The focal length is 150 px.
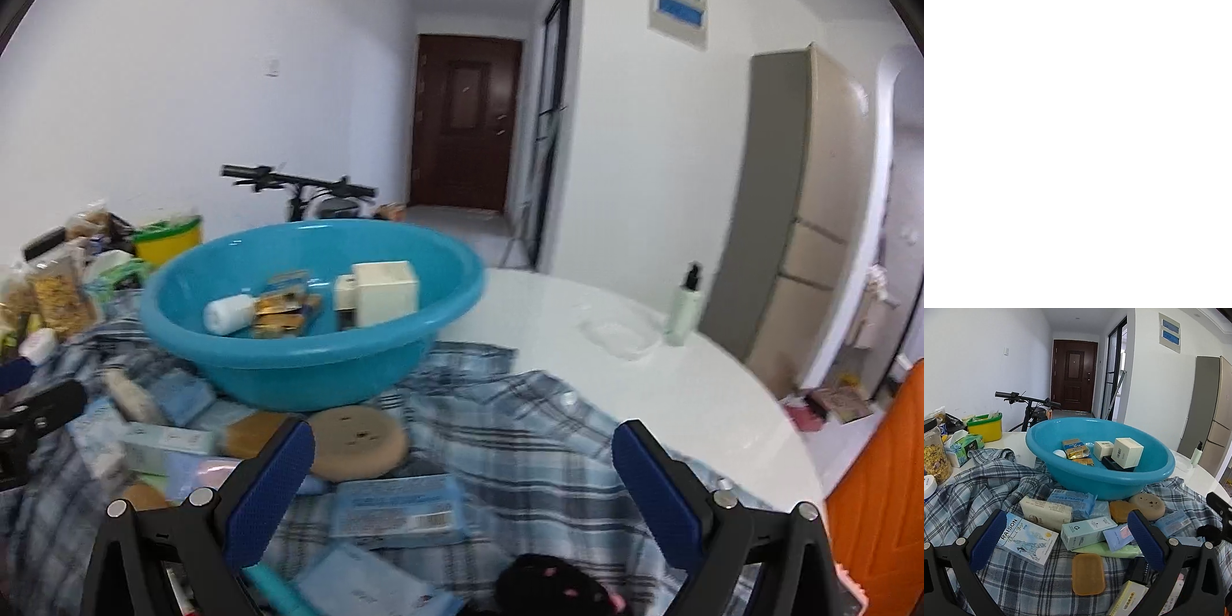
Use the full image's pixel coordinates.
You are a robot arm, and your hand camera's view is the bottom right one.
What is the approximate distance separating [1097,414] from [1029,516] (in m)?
3.592

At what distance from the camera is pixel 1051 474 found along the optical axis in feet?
0.940

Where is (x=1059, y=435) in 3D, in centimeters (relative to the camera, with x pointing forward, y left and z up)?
(42.8, 5.3, 7.9)

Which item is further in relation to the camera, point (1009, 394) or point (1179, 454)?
point (1009, 394)

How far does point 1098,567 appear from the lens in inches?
6.06

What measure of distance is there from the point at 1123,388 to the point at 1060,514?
179.5 cm

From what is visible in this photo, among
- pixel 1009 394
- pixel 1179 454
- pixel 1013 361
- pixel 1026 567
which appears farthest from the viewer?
pixel 1013 361

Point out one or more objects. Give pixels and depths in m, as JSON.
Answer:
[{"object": "yellow tub", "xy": [987, 427], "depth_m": 0.434}, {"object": "blue plastic basin", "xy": [1115, 479], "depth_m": 0.187}, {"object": "tissue pack", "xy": [966, 447], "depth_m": 0.335}, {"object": "plaid cloth", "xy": [973, 497], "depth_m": 0.216}, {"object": "bicycle", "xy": [1030, 407], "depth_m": 0.881}, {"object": "amber soap bar", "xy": [1088, 574], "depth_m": 0.144}]

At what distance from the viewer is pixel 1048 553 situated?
0.529 ft

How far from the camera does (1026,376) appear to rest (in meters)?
1.677

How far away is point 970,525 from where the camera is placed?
16.8 cm

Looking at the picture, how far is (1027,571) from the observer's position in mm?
146

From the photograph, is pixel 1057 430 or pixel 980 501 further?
pixel 1057 430

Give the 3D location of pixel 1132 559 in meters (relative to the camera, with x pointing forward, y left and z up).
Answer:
(0.166, -0.083, -0.140)

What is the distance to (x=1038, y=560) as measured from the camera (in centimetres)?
14.9

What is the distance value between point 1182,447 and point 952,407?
95.77 inches

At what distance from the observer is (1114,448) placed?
14.92 inches

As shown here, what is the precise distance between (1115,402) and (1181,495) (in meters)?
2.409
